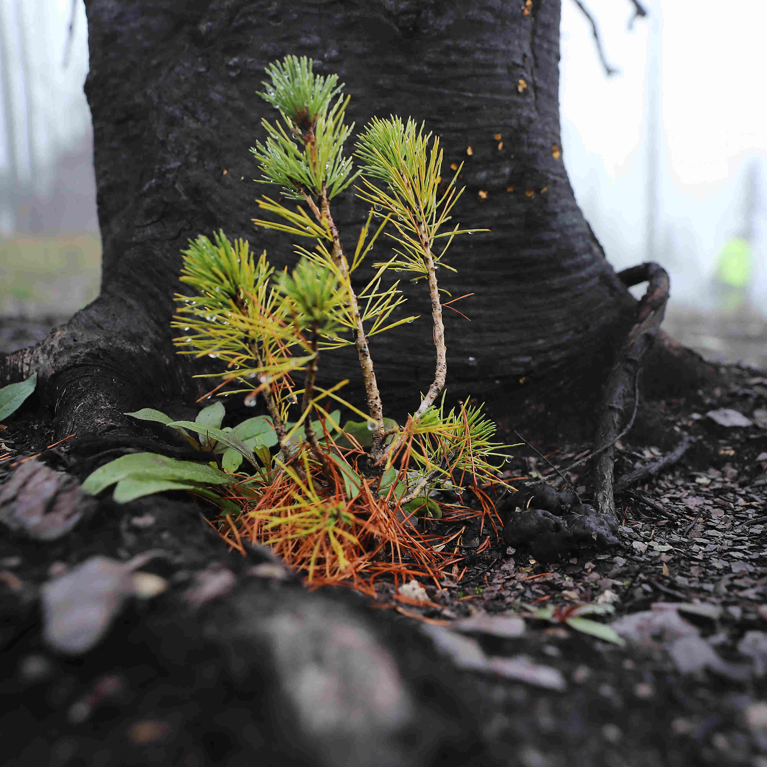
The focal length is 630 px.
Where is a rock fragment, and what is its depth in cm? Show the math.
Pixel: (494, 663)
Edge pixels: (423, 629), (566, 687)
Apparent size = √((566 − 423)² + (687 − 629)²) = 154 px
True size ≈ 6.0 cm
Depth = focal length × true size / apparent size = 630 × 6.0 / 154 = 24.5 cm
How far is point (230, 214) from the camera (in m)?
0.481
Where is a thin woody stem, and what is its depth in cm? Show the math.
Pixel: (359, 331)
Edge pixels: (324, 191), (377, 460)
Apparent size = √((377 − 324)² + (460 − 191)²) = 274 px
True size ≈ 14.5 cm
Depth = focal length × true size / apparent size = 630 × 14.5 / 274 = 33.3 cm
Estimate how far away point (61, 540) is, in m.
0.265
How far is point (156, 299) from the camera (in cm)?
48.9
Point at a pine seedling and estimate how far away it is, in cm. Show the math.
Pixel: (413, 215)
Edge pixels: (392, 116), (441, 392)
Apparent size = √((441 − 392)² + (392 − 116)²) = 280 px
True size ≈ 15.9 cm
Depth = focal length × true size / apparent size = 630 × 15.9 / 280 = 35.8 cm
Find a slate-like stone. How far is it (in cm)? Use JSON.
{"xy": [40, 502], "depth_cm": 28.1}
